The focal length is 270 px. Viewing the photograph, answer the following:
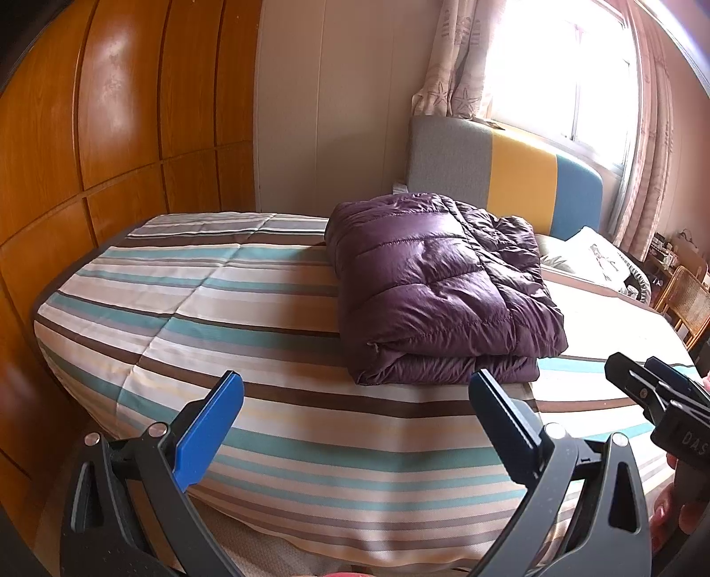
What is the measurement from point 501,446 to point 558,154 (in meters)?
1.546

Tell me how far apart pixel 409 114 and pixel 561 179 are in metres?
0.866

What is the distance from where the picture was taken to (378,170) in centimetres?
142.8

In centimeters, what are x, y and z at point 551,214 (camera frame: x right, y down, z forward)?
(98.6, -40.8, 107.6)

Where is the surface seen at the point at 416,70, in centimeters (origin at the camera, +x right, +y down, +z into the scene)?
(31.7, -116.9, 104.2)

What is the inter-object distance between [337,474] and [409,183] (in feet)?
3.887

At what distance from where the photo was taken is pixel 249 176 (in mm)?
1503

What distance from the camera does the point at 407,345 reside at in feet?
0.723

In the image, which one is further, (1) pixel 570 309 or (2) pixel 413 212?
(1) pixel 570 309

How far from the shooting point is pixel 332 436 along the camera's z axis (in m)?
0.207

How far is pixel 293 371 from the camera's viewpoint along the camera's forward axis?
26.2 cm

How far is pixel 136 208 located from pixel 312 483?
1069 mm

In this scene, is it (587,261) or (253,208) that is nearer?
(587,261)

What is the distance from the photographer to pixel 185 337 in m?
0.286

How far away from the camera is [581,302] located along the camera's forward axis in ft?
1.413

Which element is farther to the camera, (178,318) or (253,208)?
(253,208)

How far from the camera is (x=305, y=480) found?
0.566 feet

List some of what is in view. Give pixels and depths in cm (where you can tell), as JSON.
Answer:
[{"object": "bed", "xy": [275, 337], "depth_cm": 30.0}, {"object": "wooden wardrobe", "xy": [111, 132]}]
